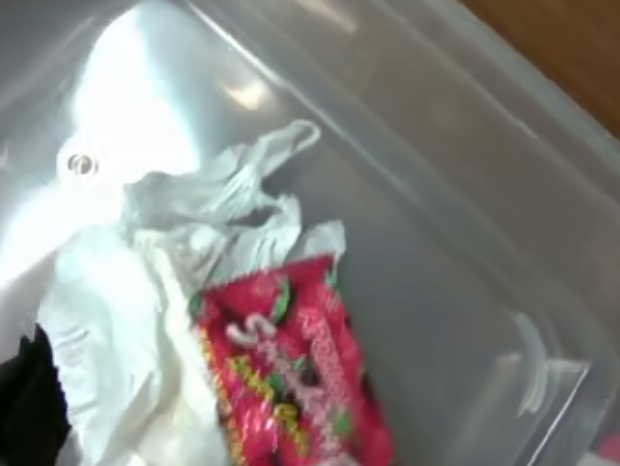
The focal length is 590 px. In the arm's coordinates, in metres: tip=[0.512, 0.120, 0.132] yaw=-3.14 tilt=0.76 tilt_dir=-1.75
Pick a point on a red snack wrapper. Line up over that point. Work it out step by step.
Red snack wrapper: at (300, 376)
Where the gripper would land: (288, 368)
Error right in the picture ≈ 0.004 m
Error up in the picture ≈ -0.003 m
Picture right, in the arm's axes = (cos(yaw), sin(yaw)) = (cos(-3.14), sin(-3.14)) = (-1.000, -0.002)
Picture up, in the arm's axes = (-sin(yaw), cos(yaw)) = (0.002, -1.000)
Move = error right · picture right + error up · picture up = 0.004 · (-1.000, -0.002) + (-0.003) · (0.002, -1.000) = (-0.004, 0.003) m
Target = tip + move = (0.512, 0.120) + (-0.004, 0.003) = (0.508, 0.123) m
Distance to move = √((-0.004)² + 0.003²) = 0.005 m
Already lined up (within 0.02 m)? 0.005 < 0.02, so yes
